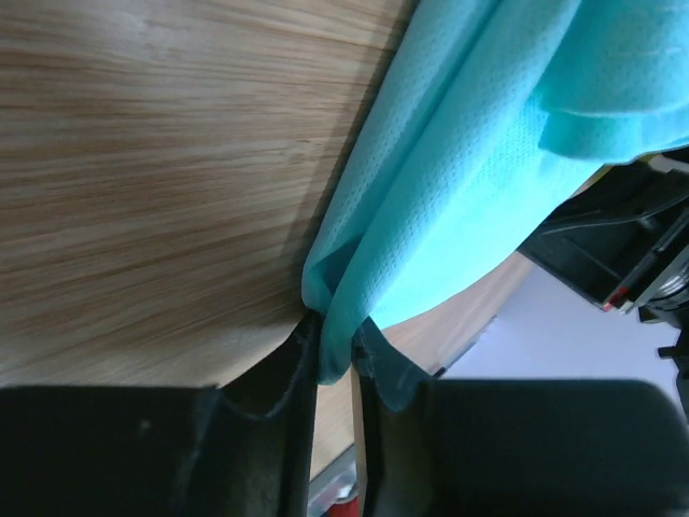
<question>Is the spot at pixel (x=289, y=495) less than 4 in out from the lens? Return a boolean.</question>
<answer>True</answer>
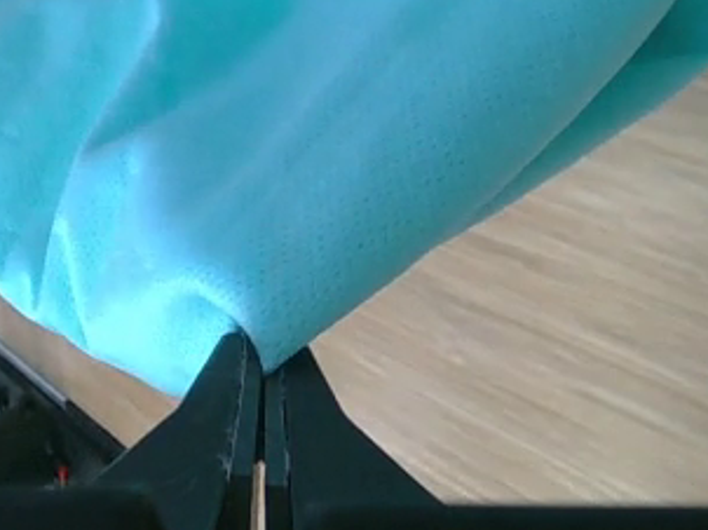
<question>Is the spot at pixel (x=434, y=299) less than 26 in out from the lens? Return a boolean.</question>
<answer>True</answer>
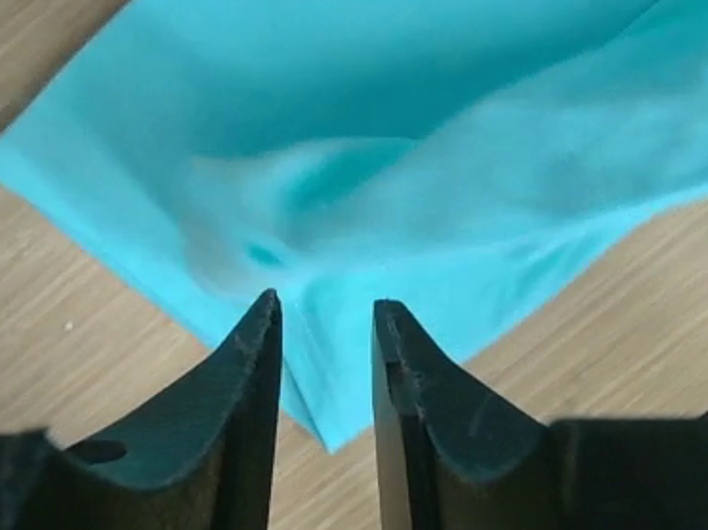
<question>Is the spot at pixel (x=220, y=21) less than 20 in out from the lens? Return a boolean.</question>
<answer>True</answer>
